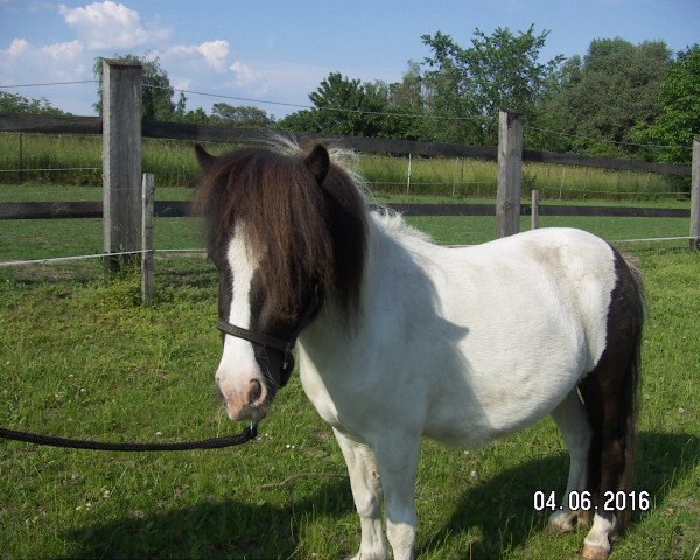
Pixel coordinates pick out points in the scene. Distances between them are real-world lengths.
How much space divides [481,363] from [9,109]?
23802 millimetres

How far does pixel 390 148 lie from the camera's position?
8.09 meters

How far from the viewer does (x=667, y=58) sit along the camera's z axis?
170 feet

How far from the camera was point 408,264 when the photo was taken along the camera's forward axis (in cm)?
260

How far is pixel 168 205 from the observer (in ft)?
21.9

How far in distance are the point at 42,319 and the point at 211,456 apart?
111 inches

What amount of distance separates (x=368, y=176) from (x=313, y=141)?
947 centimetres

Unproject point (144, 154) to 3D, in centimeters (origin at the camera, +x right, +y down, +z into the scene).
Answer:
(-326, -198, 979)

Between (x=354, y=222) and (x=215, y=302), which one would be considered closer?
(x=354, y=222)

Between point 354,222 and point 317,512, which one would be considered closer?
point 354,222

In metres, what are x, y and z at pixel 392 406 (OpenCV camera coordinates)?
(0.16, 0.49, 2.38)

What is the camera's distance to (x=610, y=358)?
305 centimetres

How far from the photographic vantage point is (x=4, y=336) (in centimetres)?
518

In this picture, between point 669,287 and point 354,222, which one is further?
point 669,287

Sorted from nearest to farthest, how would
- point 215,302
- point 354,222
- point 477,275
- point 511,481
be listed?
1. point 354,222
2. point 477,275
3. point 511,481
4. point 215,302

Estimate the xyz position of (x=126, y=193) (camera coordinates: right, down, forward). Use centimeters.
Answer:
(-227, -88, 630)

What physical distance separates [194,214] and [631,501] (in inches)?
107

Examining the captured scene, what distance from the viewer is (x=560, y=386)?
2.83m

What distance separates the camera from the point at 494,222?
693 inches

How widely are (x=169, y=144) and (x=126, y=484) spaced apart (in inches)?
371

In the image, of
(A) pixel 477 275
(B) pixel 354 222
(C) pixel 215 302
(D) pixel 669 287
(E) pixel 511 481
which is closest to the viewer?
(B) pixel 354 222

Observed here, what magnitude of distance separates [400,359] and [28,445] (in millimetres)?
2650

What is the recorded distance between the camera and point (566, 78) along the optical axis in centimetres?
6009
